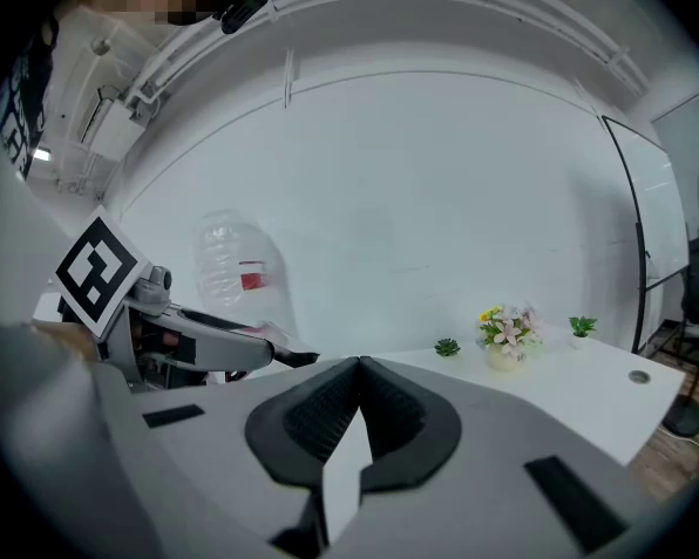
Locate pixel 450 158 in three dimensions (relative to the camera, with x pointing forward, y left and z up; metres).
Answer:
(0.596, -0.431, 0.517)

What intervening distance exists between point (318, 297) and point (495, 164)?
0.990 metres

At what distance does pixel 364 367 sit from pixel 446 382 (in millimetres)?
47

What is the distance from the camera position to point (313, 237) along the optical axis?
72.8 centimetres

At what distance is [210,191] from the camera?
0.846m

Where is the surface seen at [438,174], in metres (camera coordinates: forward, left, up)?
(0.614, -0.364, 0.437)

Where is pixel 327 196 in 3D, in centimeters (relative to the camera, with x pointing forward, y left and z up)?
(70.6, 9.5, 35.3)

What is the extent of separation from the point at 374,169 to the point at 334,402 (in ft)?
2.596

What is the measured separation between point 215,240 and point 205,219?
9.3 centimetres

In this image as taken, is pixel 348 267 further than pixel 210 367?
Yes

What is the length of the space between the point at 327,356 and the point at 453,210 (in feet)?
2.657

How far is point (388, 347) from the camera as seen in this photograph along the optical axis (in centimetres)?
69.2

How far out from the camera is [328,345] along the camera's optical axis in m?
0.742

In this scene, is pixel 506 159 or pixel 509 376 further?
pixel 506 159

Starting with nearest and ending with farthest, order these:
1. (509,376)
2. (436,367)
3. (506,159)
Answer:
(509,376) → (436,367) → (506,159)

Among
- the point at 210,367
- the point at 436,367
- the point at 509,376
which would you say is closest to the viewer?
the point at 210,367

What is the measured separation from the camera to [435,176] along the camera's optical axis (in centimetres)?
61.6

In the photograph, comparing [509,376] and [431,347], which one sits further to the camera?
[431,347]

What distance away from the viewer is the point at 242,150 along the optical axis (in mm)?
791

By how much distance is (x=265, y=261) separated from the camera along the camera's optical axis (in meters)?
0.689

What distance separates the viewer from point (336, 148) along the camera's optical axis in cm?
68.8

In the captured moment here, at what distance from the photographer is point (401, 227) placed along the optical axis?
65.8 cm

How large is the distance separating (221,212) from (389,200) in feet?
2.123
